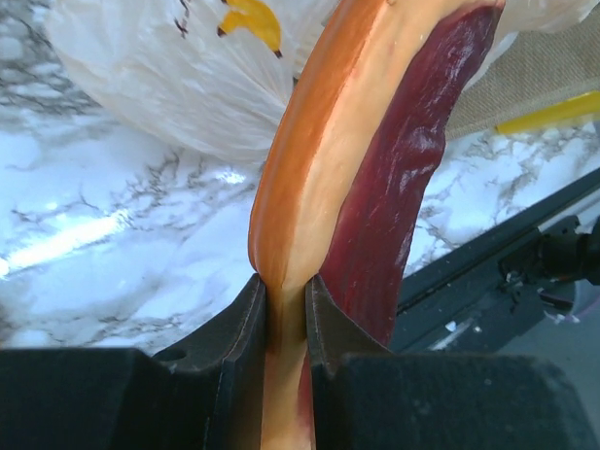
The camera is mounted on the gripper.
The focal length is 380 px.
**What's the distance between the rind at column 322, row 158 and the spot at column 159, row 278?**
Approximately 30 cm

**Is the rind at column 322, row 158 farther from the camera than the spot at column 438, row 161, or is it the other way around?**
The spot at column 438, row 161

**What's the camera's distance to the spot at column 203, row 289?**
Approximately 38 cm

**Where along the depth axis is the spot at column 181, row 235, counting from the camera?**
Approximately 38 cm

